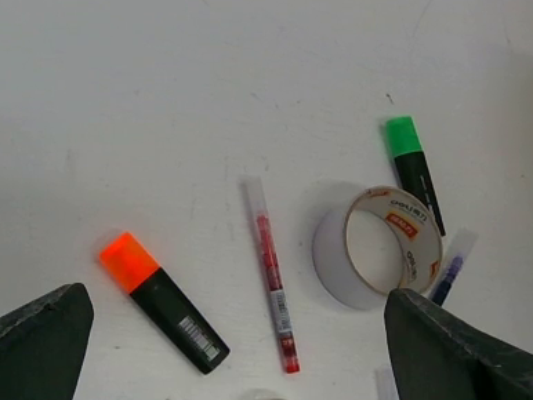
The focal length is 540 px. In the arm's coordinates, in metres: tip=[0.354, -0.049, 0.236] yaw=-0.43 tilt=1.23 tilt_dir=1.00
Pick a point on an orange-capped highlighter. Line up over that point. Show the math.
Orange-capped highlighter: pixel (131, 266)
Where the gripper would land: (121, 365)
Gap right in the picture ≈ -0.001 m
Gap up in the picture ≈ 0.060 m
Picture right, in the arm's axes = (cos(yaw), sin(yaw)) = (cos(-0.43), sin(-0.43)) = (0.909, -0.417)
Picture up, in the arm's axes = (-sin(yaw), cos(yaw)) = (0.417, 0.909)
Move = gap right × picture right + gap up × picture up = -0.001 × (0.909, -0.417) + 0.060 × (0.417, 0.909) = (0.024, 0.055) m
Target = tip + move = (0.354, -0.049) + (0.024, 0.055) = (0.378, 0.006) m
Distance to move = √(0.024² + 0.055²) = 0.060 m
Lined up before the move (within 0.02 m)? 0.060 ≥ 0.02, so no
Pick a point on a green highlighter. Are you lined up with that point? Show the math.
Green highlighter: pixel (405, 144)
Where the gripper would land: (121, 365)
Gap right in the picture ≈ 0.210 m
Gap up in the picture ≈ 0.183 m
Picture right, in the arm's axes = (cos(yaw), sin(yaw)) = (cos(-0.43), sin(-0.43)) = (0.909, -0.417)
Picture up, in the arm's axes = (-sin(yaw), cos(yaw)) = (0.417, 0.909)
Move = gap right × picture right + gap up × picture up = 0.210 × (0.909, -0.417) + 0.183 × (0.417, 0.909) = (0.267, 0.079) m
Target = tip + move = (0.354, -0.049) + (0.267, 0.079) = (0.621, 0.030) m
Distance to move = √(0.267² + 0.079²) = 0.278 m
Lined up (within 0.02 m)? 0.278 ≥ 0.02, so no
